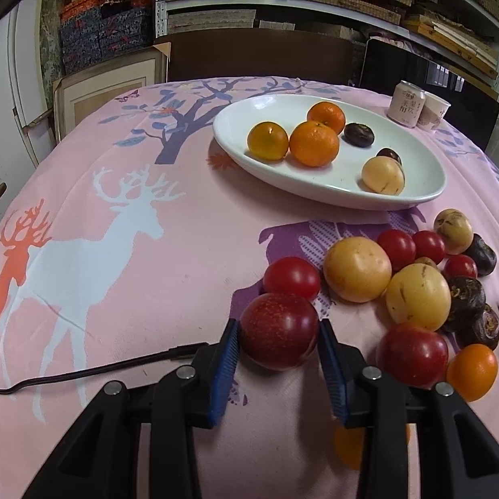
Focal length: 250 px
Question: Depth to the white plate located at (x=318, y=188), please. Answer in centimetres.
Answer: That's 15.8cm.

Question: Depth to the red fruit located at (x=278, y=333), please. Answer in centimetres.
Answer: That's 10.0cm.

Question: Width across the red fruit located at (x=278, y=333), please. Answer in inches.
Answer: Around 1.4in across.

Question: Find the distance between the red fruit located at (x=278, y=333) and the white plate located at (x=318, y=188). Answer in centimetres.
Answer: approx 10.2cm

